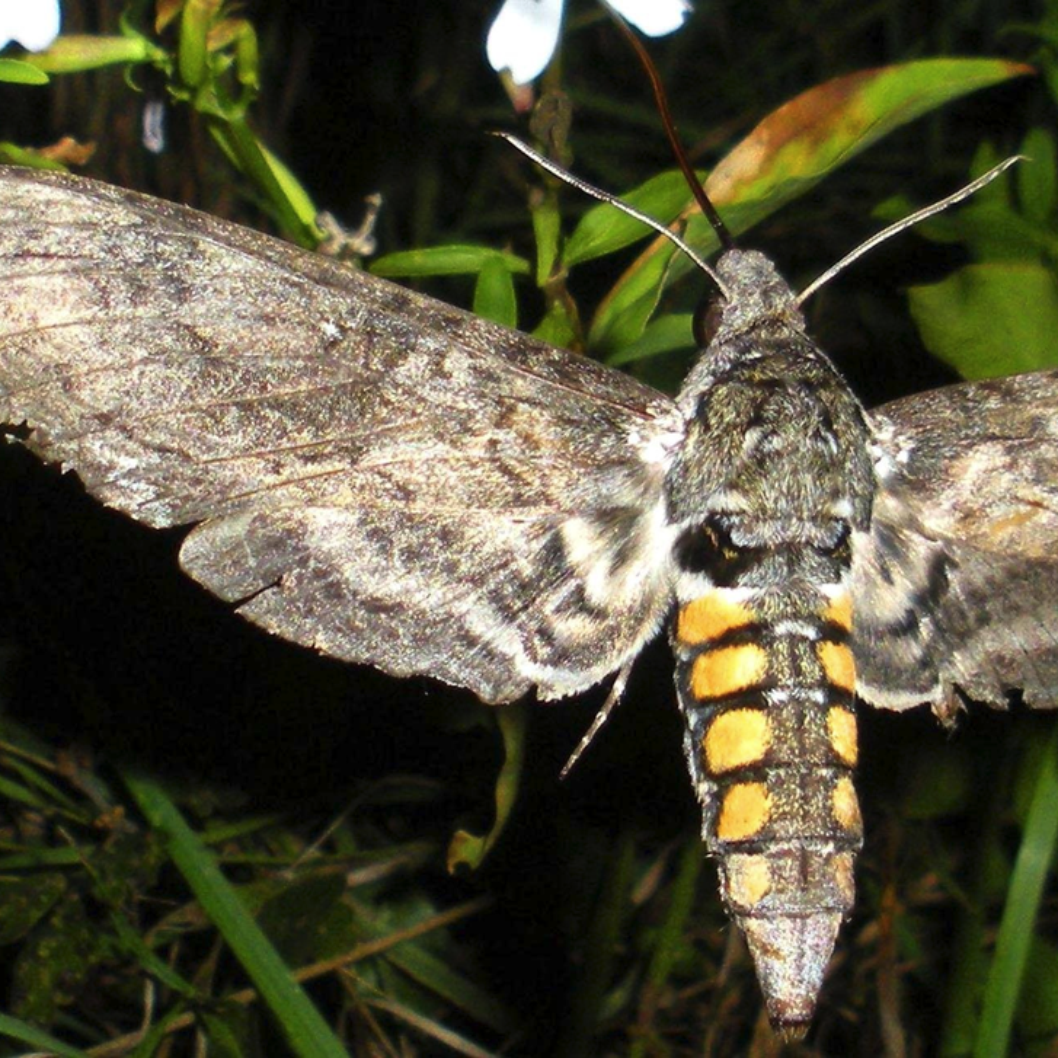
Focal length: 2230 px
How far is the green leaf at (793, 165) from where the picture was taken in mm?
about 159 mm
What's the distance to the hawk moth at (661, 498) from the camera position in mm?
about 153 mm
